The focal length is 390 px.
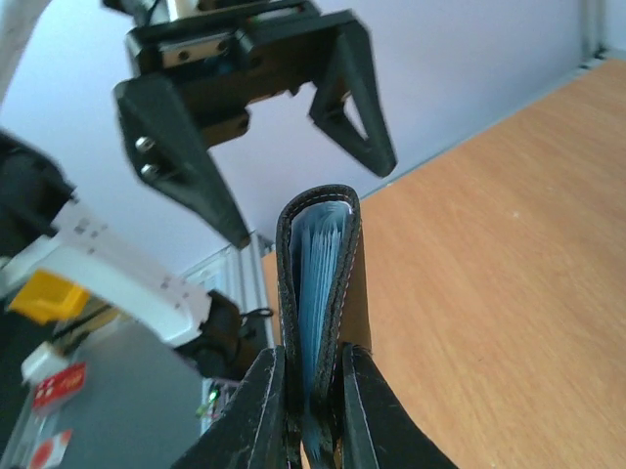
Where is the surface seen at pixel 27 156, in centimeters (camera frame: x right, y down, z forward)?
(-26.0, -6.9, 35.0)

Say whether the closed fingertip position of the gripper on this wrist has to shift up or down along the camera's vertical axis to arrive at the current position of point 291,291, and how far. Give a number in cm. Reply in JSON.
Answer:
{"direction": "up", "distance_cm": 1.8}

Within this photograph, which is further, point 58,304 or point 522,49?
point 58,304

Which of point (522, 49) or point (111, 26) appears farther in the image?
point (522, 49)

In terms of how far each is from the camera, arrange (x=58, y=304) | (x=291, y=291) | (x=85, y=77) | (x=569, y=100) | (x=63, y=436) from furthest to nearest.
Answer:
1. (x=58, y=304)
2. (x=63, y=436)
3. (x=569, y=100)
4. (x=85, y=77)
5. (x=291, y=291)

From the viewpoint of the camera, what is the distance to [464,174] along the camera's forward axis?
0.626 m

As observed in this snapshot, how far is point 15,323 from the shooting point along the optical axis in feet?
3.575

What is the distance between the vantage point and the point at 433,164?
0.679 meters

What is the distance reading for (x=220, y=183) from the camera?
16.1 cm

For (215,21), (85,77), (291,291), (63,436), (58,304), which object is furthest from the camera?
(58,304)

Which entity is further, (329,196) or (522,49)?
(522,49)

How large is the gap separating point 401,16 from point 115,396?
0.802m

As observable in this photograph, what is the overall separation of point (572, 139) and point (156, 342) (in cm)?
77.9

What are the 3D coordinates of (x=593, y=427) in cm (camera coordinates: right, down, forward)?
(25.3, 17.5, 34.0)

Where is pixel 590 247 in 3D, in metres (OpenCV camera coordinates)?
(0.329, 0.019, 0.447)

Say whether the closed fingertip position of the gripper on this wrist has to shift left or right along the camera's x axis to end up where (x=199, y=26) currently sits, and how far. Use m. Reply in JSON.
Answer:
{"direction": "left", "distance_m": 0.052}

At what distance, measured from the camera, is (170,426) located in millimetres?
569

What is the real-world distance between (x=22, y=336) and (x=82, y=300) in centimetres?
35.3

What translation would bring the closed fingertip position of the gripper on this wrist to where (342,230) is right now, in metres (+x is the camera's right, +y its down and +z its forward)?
(0.009, -0.034, 0.016)

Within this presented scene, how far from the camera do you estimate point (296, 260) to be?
112 mm

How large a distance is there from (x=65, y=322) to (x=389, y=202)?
846 millimetres

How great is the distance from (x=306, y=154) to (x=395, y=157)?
1.744ft

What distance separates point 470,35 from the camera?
64.7cm

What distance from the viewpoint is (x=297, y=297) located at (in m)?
0.104

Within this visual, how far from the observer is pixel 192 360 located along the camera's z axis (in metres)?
0.476

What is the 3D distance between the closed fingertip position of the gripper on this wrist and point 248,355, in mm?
463

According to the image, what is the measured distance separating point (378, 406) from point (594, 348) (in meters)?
0.423
